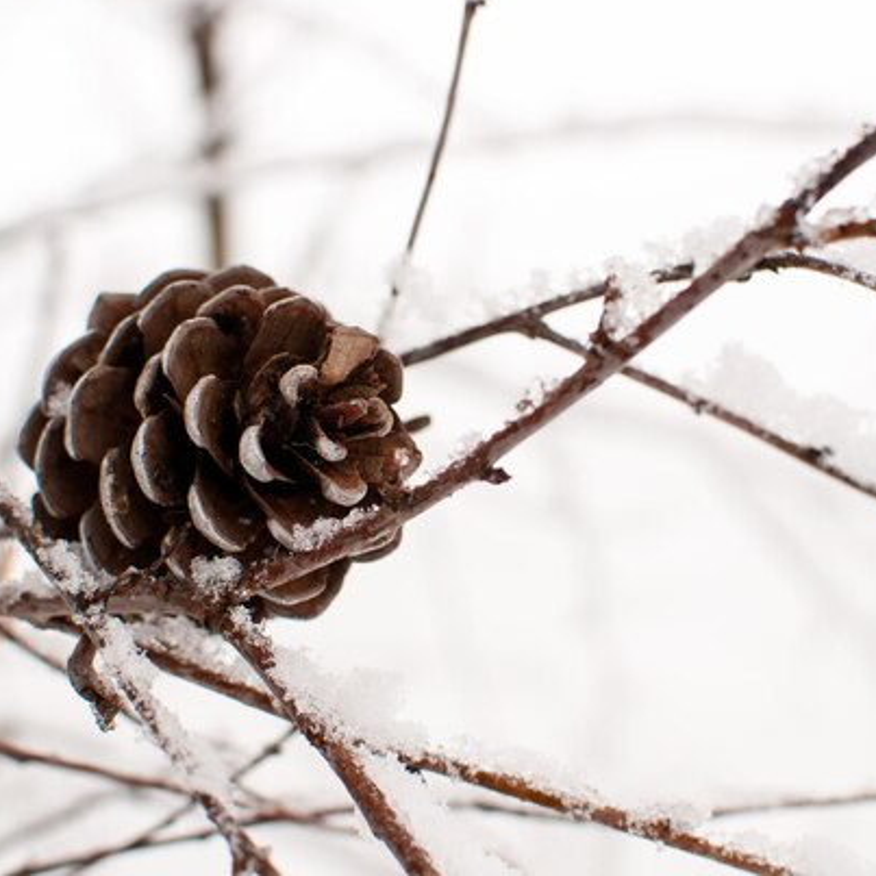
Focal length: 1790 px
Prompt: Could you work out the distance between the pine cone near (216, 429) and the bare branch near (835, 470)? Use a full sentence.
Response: Between the pine cone near (216, 429) and the bare branch near (835, 470), the distance is 9.7 centimeters.

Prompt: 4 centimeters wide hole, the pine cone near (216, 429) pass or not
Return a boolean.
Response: False

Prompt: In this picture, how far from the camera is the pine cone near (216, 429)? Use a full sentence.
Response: The distance between the lens and the pine cone near (216, 429) is 27.6 centimeters.

